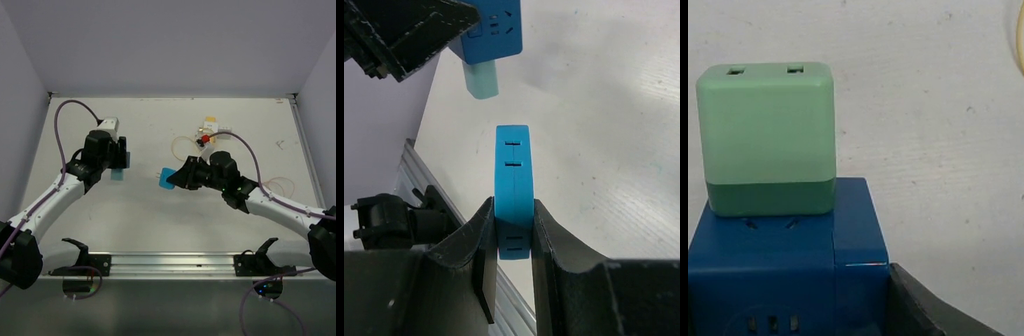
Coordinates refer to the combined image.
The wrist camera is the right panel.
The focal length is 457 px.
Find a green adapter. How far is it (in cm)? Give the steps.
Location: (766, 134)
Edges: (764, 63), (768, 214)
Apparent size = √((768 - 764)² + (214 - 63)²) = 151 px
Real size ≈ 4.7 cm
Depth = focal length × real size / apparent size = 457 × 4.7 / 151 = 14.2 cm
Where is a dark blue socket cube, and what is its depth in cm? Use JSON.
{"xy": [777, 320], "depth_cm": 13.1}
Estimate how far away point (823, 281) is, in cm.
12.8
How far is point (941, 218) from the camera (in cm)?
30.0
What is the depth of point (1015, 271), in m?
0.30
